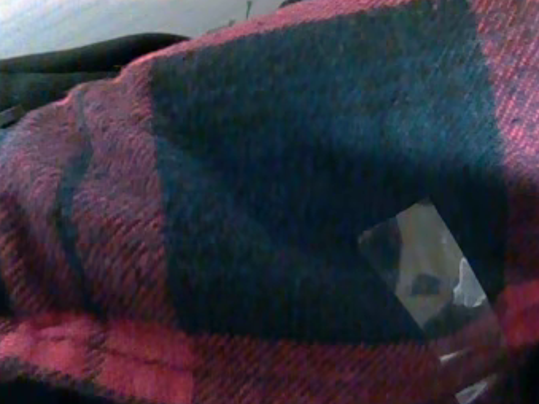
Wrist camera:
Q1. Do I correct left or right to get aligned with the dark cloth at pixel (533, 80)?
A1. Right

